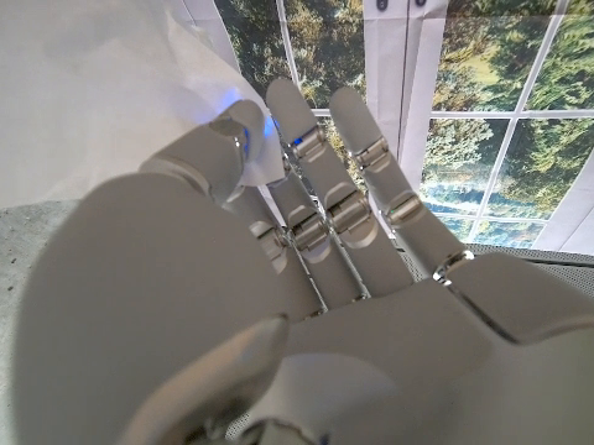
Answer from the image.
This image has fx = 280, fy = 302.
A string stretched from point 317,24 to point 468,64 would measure twenty-one centimetres.
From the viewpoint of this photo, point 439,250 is ten centimetres away.
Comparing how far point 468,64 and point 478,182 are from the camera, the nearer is point 468,64.
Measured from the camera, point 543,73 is thirty-three centimetres away.
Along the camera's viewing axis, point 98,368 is four centimetres out.
